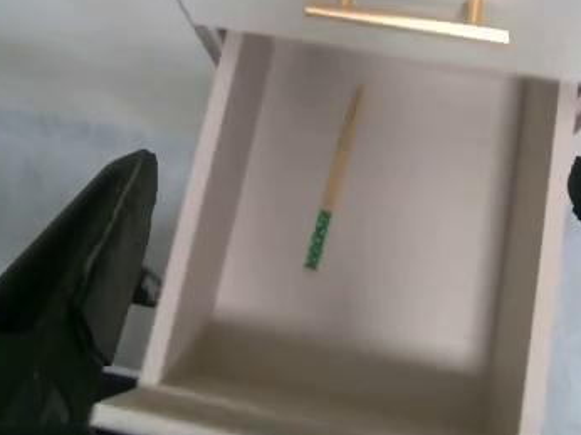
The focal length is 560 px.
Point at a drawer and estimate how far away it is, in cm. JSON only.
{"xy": [356, 366], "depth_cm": 63.0}
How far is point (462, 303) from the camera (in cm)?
64.9
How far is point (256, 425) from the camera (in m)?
0.468
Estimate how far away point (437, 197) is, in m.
0.677
